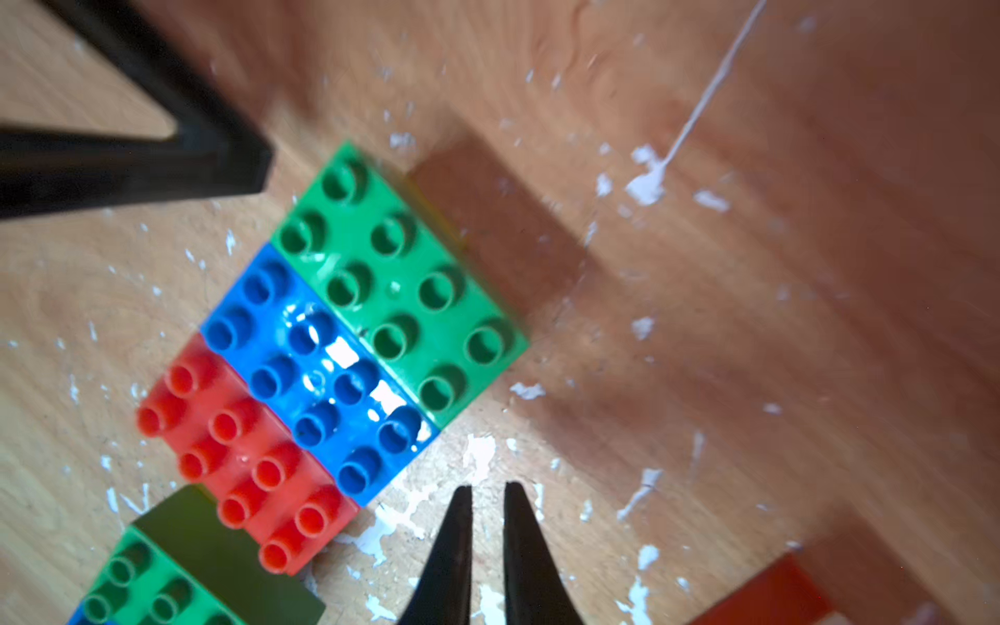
Tell me the width of the green brick near (355, 239) in the real world.
3 centimeters
Work out how long the blue brick near (307, 367) is.
6 centimeters
The green brick near (355, 239) — real length?
6 centimeters
